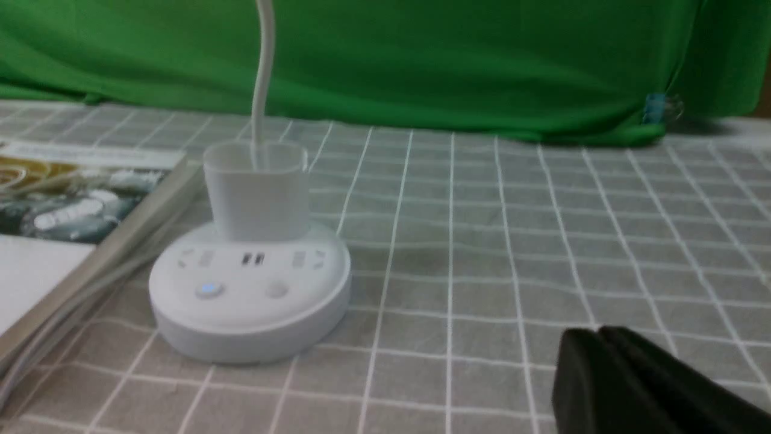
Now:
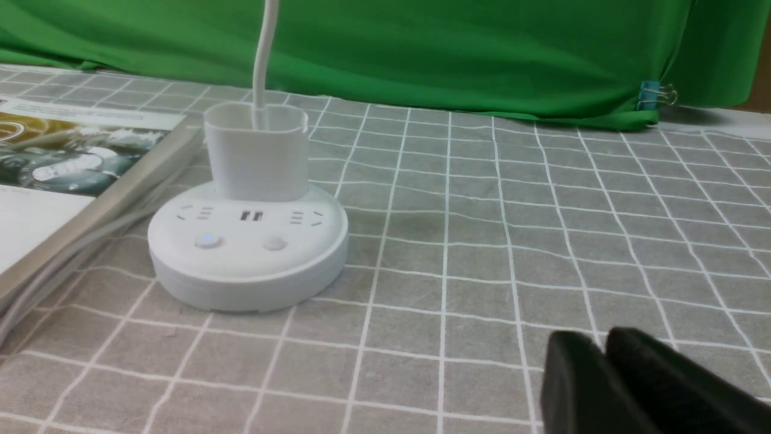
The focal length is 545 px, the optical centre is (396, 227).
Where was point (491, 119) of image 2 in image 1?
[495, 139]
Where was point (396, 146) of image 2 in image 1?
[398, 174]
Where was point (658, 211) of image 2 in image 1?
[666, 234]
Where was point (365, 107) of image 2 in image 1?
[367, 132]
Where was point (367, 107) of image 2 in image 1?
[369, 132]
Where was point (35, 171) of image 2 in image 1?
[36, 219]
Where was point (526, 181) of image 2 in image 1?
[531, 206]
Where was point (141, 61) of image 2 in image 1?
[142, 93]
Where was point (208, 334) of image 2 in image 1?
[210, 389]
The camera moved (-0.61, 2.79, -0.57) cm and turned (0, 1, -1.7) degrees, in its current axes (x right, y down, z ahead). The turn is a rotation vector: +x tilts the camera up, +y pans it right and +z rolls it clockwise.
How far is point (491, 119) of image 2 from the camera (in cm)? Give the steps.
Same point in image 1: (495, 139)
Lens distortion: small
Without the rotation = (495, 139) rotated by (0, -1, 1.7) degrees = (488, 142)
Parallax in y = 142 - 119 = 23 px
Pixels from centre = 142 - 227 = -85 px
Depth = (focal length · move down - pixels from centre · move ahead) / parallax = (545 · 2.79 - (-85) · (-0.57)) / 23 = (1520.55 - 48.45) / 23 = 1472.1 / 23 = 64.0 cm
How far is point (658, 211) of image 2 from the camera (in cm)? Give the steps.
Same point in image 1: (666, 234)
Lens distortion: small
Without the rotation = (666, 234) rotated by (0, -1, 1.7) degrees = (654, 242)
Parallax in y = 242 - 211 = 31 px
Pixels from centre = 242 - 227 = 15 px
Depth = (focal length · move down - pixels from centre · move ahead) / parallax = (545 · 2.79 - 15 · (-0.57)) / 31 = (1520.55 - (-8.55)) / 31 = 1529.1 / 31 = 49.3 cm
